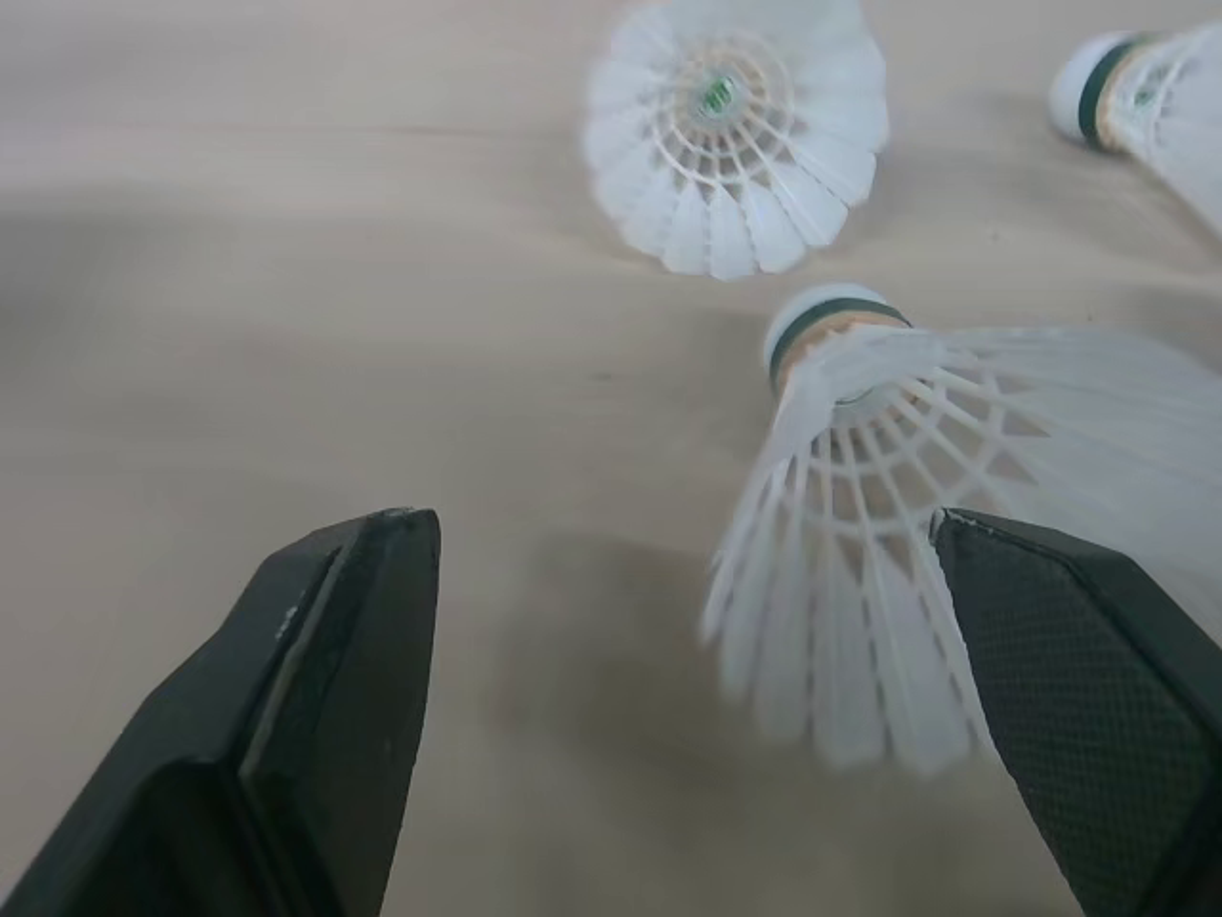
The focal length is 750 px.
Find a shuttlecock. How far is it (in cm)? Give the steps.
Pixel: (736, 132)
Opposite edges: (583, 139), (884, 139)
Size in pixels = 884 - 583 = 301 px
Physical size ~ 7.1 cm
Depth = focal length * physical size / size in pixels = 750 * 7.1 / 301 = 17.7 cm
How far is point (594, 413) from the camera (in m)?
0.145
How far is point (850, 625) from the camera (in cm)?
11.4
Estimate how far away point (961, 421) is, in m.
0.136
